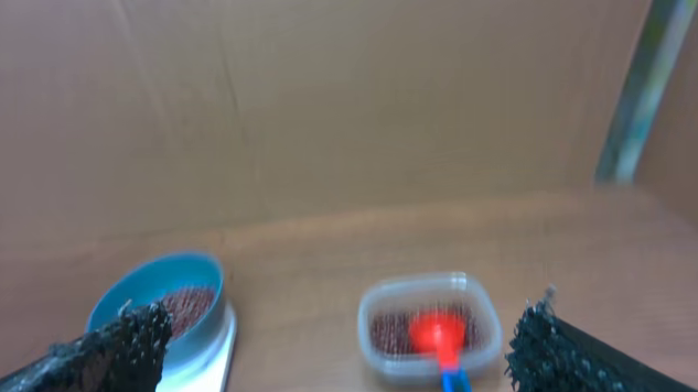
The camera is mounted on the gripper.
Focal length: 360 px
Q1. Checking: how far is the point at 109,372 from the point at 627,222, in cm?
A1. They're about 76.0 cm apart.

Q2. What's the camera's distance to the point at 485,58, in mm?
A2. Estimated at 581 mm.

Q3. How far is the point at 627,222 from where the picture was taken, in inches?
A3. That's 24.3 in.

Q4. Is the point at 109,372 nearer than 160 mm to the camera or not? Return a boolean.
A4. True

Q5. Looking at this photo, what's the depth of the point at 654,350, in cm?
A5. I'd say 43.0 cm.

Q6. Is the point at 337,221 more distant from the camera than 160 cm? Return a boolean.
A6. False

